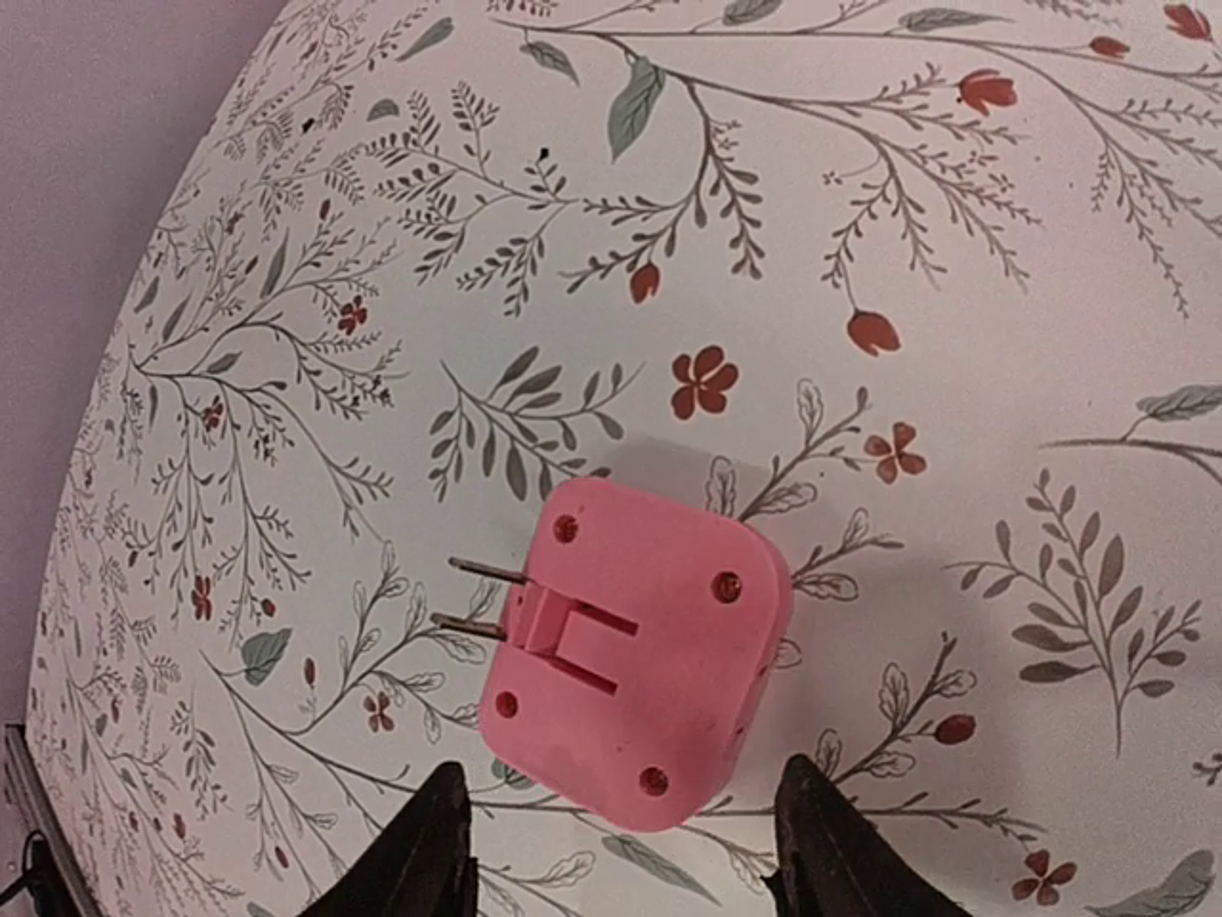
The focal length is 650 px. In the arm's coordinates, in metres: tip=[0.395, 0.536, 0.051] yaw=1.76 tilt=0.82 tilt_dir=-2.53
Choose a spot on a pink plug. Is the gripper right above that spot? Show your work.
Pink plug: at (646, 606)
Spot straight below the gripper: (667, 768)
Gap right in the image ≈ -0.002 m
Gap up in the image ≈ 0.031 m
Image right, in the arm's axes = (cos(yaw), sin(yaw)) = (cos(1.76), sin(1.76)) = (-0.188, 0.982)
Image up, in the arm's axes = (-sin(yaw), cos(yaw)) = (-0.982, -0.188)
Move = gap right · image right + gap up · image up = -0.002 · (-0.188, 0.982) + 0.031 · (-0.982, -0.188) = (-0.030, -0.008) m
Target = tip + move = (0.395, 0.536) + (-0.030, -0.008) = (0.365, 0.528) m
Distance to move = √((-0.030)² + (-0.008)²) = 0.031 m
Lined up (within 0.02 m)? 0.031 ≥ 0.02, so no
